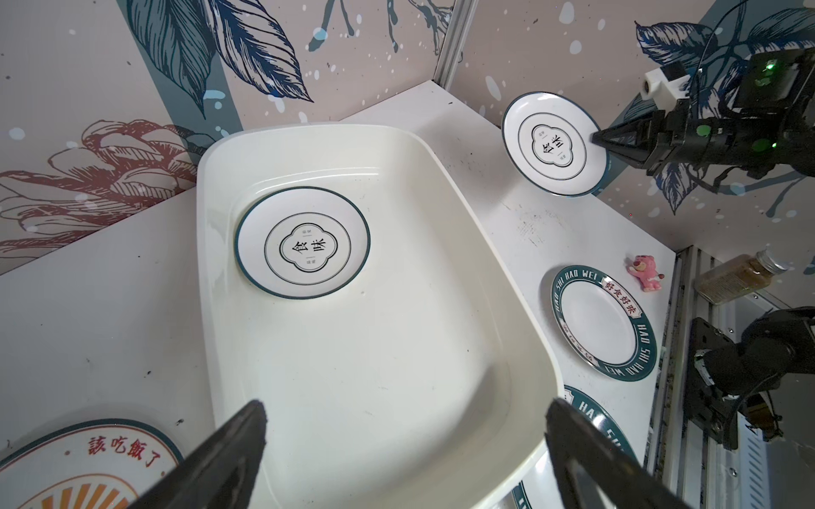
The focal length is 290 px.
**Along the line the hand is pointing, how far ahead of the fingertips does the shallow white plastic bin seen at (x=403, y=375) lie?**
Something like 18.9 cm.

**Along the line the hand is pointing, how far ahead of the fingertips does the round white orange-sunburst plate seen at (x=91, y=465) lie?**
Something like 8.7 cm.

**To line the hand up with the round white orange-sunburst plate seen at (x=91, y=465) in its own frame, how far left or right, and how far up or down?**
Move 27.4 cm left and 18.5 cm down.

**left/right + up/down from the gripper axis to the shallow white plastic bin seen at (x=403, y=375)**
The gripper should go 0.1 cm right and 20.1 cm down.

